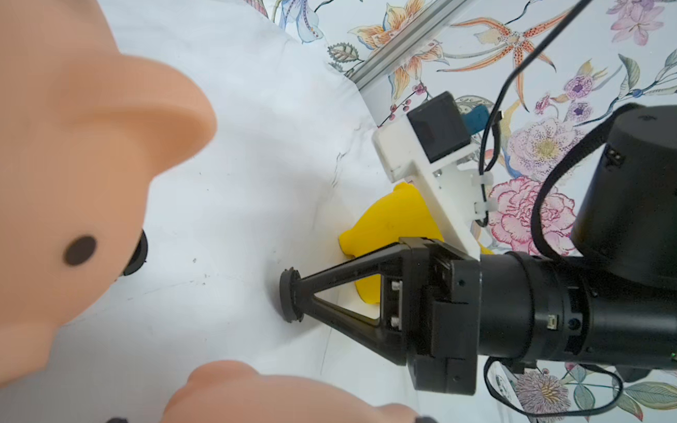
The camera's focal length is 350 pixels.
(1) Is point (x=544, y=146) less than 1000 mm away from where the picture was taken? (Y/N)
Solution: Y.
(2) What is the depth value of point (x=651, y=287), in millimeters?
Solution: 186 mm.
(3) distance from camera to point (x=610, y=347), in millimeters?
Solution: 181 mm.
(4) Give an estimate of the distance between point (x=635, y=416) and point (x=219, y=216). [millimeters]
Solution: 786 mm.
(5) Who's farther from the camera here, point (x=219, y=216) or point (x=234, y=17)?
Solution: Point (x=234, y=17).
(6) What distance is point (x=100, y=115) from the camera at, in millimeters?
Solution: 58 mm.
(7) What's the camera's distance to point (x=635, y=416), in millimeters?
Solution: 663 mm.
